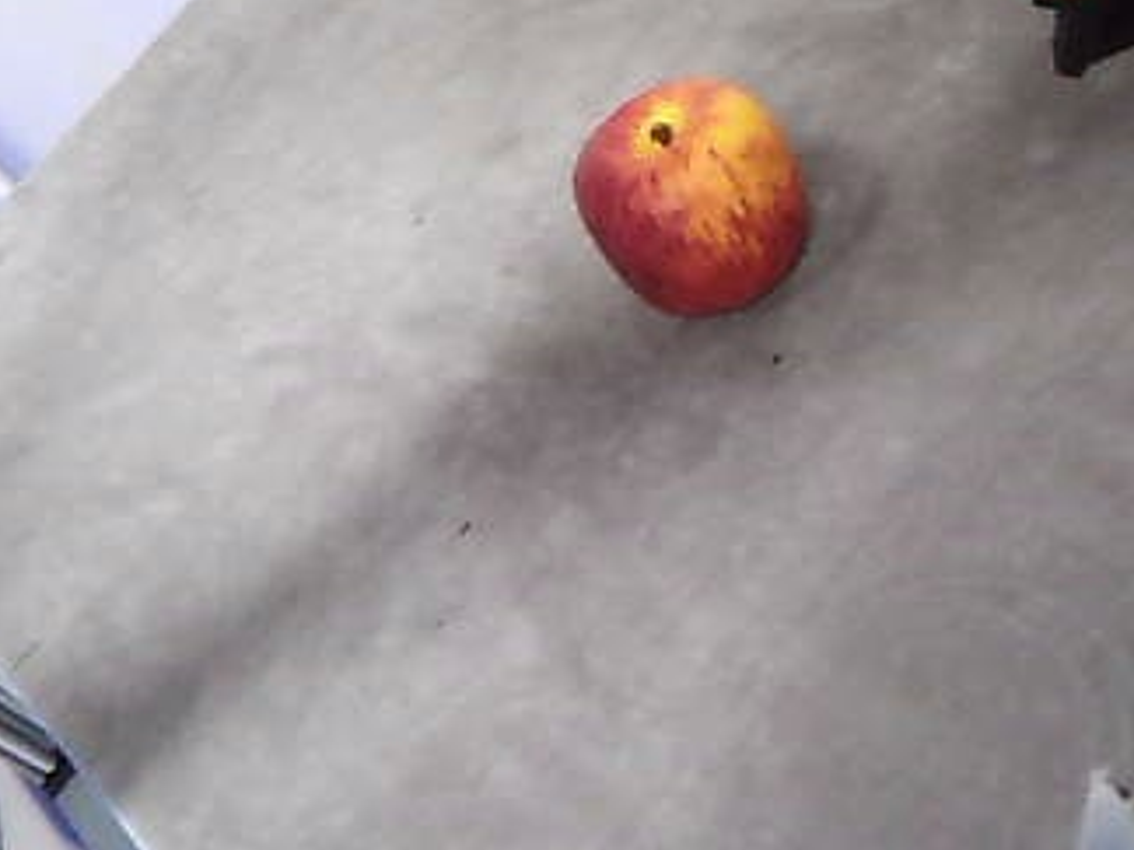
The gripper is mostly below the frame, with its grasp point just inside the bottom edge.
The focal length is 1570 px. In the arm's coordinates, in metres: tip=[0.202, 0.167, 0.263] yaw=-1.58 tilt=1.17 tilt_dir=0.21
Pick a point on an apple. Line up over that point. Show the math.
Apple: at (684, 183)
Spot straight below the gripper: below the image
Gap right in the image ≈ -0.050 m
Gap up in the image ≈ 0.336 m
Image right, in the arm's axes = (cos(yaw), sin(yaw)) = (cos(-1.58), sin(-1.58)) = (-0.009, -1.000)
Image up, in the arm's axes = (-sin(yaw), cos(yaw)) = (1.000, -0.009)
Move = gap right × image right + gap up × image up = -0.050 × (-0.009, -1.000) + 0.336 × (1.000, -0.009) = (0.336, 0.047) m
Goal = tip + move = (0.202, 0.167) + (0.336, 0.047) = (0.538, 0.214) m
Length of the move = √(0.336² + 0.047²) = 0.339 m
Lined up before the move (within 0.02 m)? 0.339 ≥ 0.02, so no
